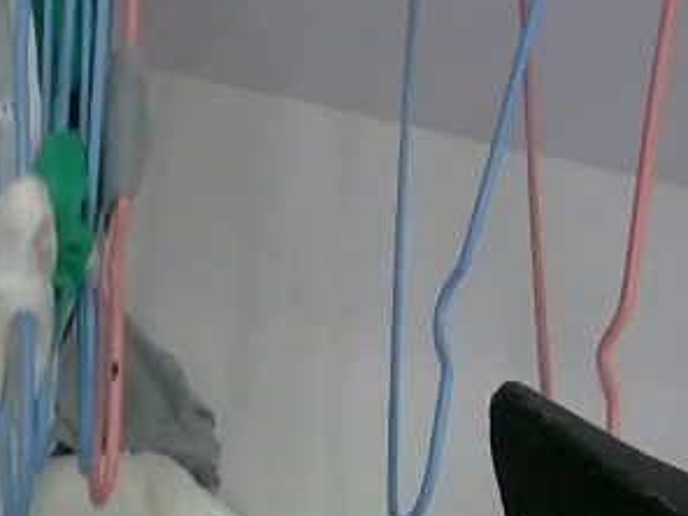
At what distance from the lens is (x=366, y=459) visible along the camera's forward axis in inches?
25.47

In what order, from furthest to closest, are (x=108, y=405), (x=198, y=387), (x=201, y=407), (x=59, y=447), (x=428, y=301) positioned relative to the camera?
(x=428, y=301) > (x=198, y=387) > (x=201, y=407) > (x=59, y=447) > (x=108, y=405)

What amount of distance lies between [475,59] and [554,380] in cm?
27.8

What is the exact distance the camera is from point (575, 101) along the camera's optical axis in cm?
84.3

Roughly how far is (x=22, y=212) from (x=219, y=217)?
49.9cm

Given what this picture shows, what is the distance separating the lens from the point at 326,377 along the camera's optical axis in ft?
2.21

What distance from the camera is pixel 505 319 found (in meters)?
0.77

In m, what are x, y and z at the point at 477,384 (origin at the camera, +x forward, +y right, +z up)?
(0.718, 0.101, -0.098)

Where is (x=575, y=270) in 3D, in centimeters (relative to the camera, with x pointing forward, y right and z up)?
(82.2, 19.8, -1.2)

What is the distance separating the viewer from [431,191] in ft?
2.69

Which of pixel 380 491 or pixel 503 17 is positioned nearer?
pixel 380 491

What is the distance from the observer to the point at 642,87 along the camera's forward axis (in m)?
0.83

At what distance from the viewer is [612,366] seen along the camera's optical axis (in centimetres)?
77.3

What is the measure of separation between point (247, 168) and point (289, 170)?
37 millimetres

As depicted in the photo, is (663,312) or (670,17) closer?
(670,17)

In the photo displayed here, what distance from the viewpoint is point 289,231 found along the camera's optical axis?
743mm

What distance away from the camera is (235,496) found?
59.8 centimetres

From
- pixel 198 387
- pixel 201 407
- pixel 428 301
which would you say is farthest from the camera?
pixel 428 301

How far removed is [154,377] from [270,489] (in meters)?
0.11

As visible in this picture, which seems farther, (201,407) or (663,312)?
(663,312)

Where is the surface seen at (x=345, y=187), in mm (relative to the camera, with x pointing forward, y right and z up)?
(791, -1, 60)

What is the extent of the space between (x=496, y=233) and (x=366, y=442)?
252 millimetres

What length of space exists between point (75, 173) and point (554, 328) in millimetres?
575
